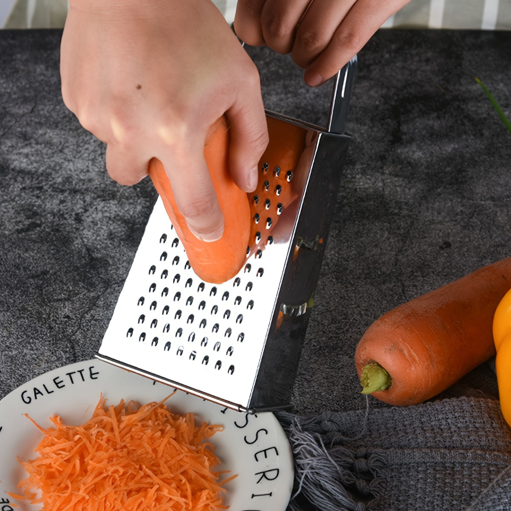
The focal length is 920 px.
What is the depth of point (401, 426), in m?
0.509
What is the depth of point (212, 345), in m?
0.507
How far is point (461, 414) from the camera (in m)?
0.502
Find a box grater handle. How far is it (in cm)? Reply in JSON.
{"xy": [342, 97], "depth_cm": 48.7}
